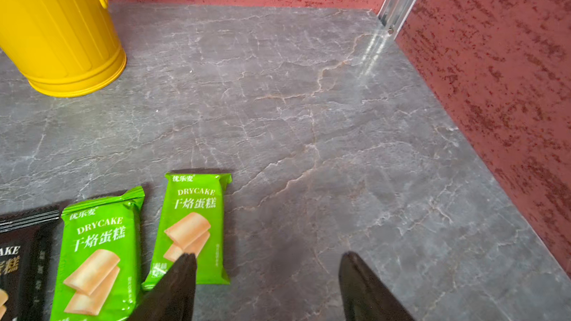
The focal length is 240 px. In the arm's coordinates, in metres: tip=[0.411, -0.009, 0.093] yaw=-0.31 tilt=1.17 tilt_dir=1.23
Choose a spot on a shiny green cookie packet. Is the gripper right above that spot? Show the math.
Shiny green cookie packet: at (96, 298)
Where the gripper would land: (256, 300)
Gap right in the image ≈ -0.092 m
Gap up in the image ≈ -0.003 m
Image right, in the arm's axes = (cos(yaw), sin(yaw)) = (cos(-0.31), sin(-0.31)) = (0.952, -0.305)
Image up, in the arm's axes = (-sin(yaw), cos(yaw)) = (0.305, 0.952)
Move = gap right × image right + gap up × image up = -0.092 × (0.952, -0.305) + (-0.003) × (0.305, 0.952) = (-0.088, 0.025) m
Goal = tip + move = (0.411, -0.009) + (-0.088, 0.025) = (0.323, 0.016) m
Distance to move = √((-0.088)² + 0.025²) = 0.091 m
Lined up (within 0.02 m)? 0.091 ≥ 0.02, so no
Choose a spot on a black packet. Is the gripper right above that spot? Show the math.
Black packet: at (1, 249)
Where the gripper would land: (256, 300)
Gap right in the image ≈ -0.155 m
Gap up in the image ≈ 0.018 m
Image right, in the arm's axes = (cos(yaw), sin(yaw)) = (cos(-0.31), sin(-0.31)) = (0.952, -0.305)
Image up, in the arm's axes = (-sin(yaw), cos(yaw)) = (0.305, 0.952)
Move = gap right × image right + gap up × image up = -0.155 × (0.952, -0.305) + 0.018 × (0.305, 0.952) = (-0.142, 0.064) m
Goal = tip + move = (0.411, -0.009) + (-0.142, 0.064) = (0.269, 0.055) m
Distance to move = √((-0.142)² + 0.064²) = 0.156 m
Lined up (within 0.02 m)? 0.156 ≥ 0.02, so no
